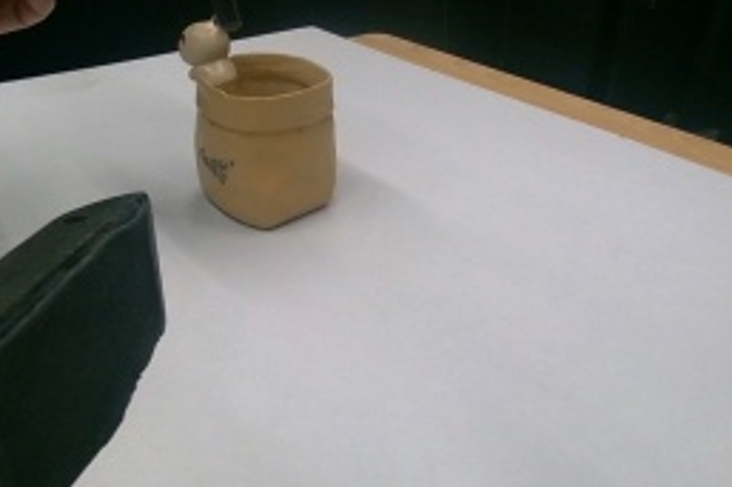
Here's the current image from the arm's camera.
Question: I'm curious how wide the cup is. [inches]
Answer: 2.9 in

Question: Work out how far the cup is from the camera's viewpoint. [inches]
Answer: 12.2 in

